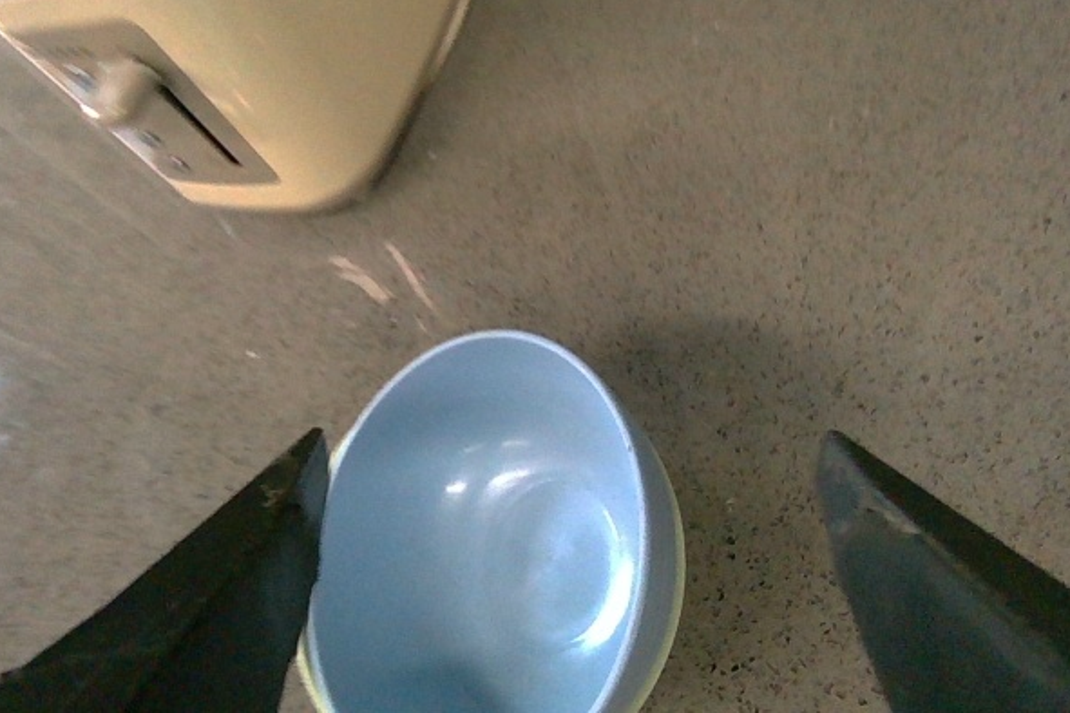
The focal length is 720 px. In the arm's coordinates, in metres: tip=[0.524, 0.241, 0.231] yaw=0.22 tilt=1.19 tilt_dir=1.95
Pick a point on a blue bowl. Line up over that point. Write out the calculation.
Blue bowl: at (502, 572)
Going straight down, the gripper lands at: (716, 661)
Gap right in the picture ≈ -0.076 m
Gap up in the picture ≈ 0.033 m
Picture right, in the arm's axes = (cos(yaw), sin(yaw)) = (cos(0.22), sin(0.22)) = (0.976, 0.218)
Picture up, in the arm's axes = (-sin(yaw), cos(yaw)) = (-0.218, 0.976)
Move = gap right * picture right + gap up * picture up = -0.076 * (0.976, 0.218) + 0.033 * (-0.218, 0.976) = (-0.081, 0.016) m
Goal = tip + move = (0.524, 0.241) + (-0.081, 0.016) = (0.443, 0.257) m
Distance to move = sqrt((-0.081)^2 + 0.016^2) = 0.083 m
Lined up before the move (within 0.02 m)? 0.083 >= 0.02, so no
